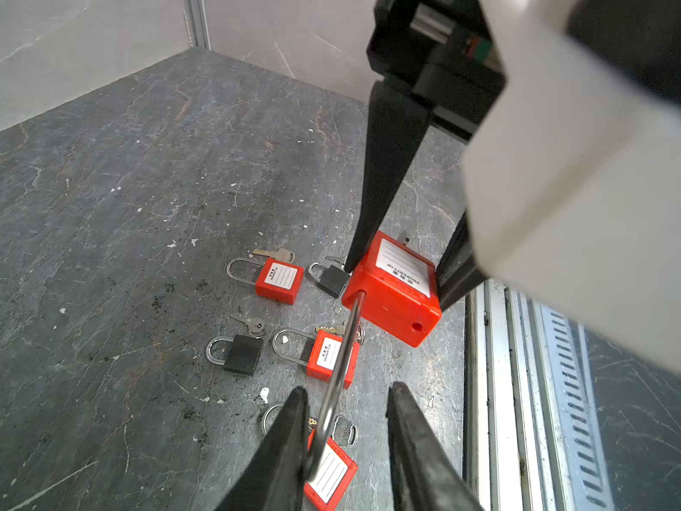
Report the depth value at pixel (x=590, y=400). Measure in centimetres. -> It's roughly 31.5 cm from the lens.
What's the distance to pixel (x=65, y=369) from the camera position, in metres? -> I'd say 0.266 m.
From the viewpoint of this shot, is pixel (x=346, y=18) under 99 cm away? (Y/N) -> Y.
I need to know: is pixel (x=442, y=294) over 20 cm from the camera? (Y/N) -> N.
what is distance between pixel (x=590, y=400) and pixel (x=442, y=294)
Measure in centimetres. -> roughly 33.3 cm
